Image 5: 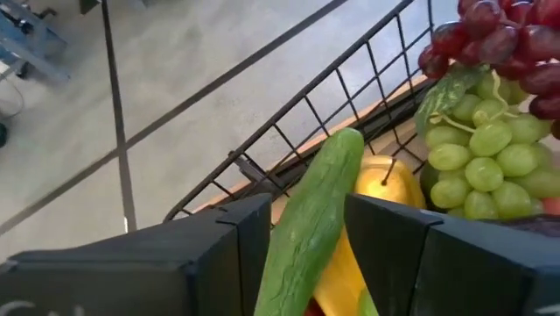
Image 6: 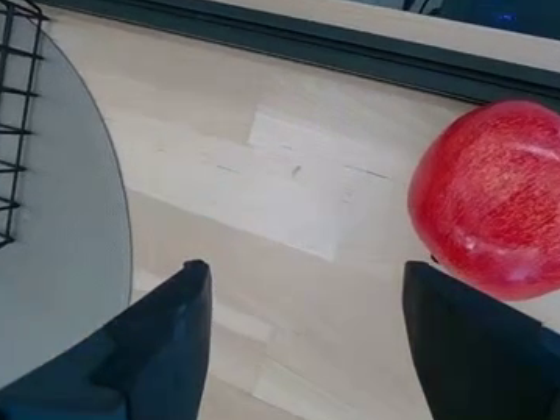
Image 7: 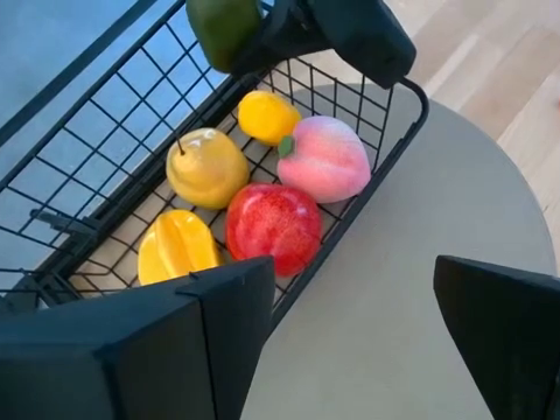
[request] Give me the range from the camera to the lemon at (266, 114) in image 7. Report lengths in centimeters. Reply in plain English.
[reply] 36.7 centimeters or so.
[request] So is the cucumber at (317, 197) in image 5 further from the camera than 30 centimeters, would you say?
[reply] no
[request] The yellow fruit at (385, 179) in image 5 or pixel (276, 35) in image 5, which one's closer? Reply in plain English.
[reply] That would be the yellow fruit at (385, 179) in image 5.
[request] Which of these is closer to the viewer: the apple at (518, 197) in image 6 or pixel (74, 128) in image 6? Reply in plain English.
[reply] It looks like the apple at (518, 197) in image 6 is nearer.
